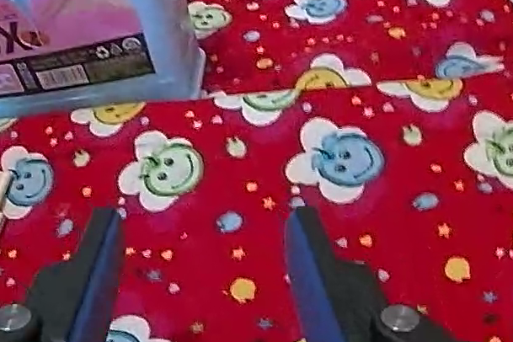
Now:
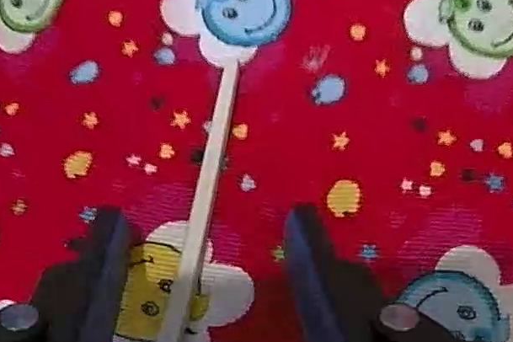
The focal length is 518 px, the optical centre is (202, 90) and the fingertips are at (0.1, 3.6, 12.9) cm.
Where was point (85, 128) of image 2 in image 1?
out of view
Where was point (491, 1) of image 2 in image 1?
[174, 158]
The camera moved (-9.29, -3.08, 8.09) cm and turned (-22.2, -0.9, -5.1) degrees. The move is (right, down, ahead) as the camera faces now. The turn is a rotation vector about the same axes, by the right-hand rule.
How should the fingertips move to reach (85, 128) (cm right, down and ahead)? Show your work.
In image 1: out of view, so can't triangulate
Depth by eye ≈ 14.7 cm
Right of the camera = (x − centre x) × depth / focal length = (85 − 202) × 14.7 / 518 = -3.3 cm
Down from the camera = (y − centre y) × depth / focal length = (128 − 90) × 14.7 / 518 = 1.1 cm
Offset = (right, down, depth) − fingertips = (-3.3, 1.1, 14.7) − (0.1, 3.6, 12.9) = (-3.4, -2.5, 1.8) cm
Between the fingers? no
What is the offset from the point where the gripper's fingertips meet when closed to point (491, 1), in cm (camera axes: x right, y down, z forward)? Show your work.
In image 1: (174, 158)
Lens distortion: too large to triangulate
Depth by eye ≈ 13.6 cm
Right of the camera ≈ 8.7 cm
Down from the camera ≈ -2.7 cm
Offset = (right, down, depth) − fingertips = (8.7, -2.7, 13.6) − (0.1, 3.6, 12.9) = (8.6, -6.3, 0.7) cm
Between the fingers? no
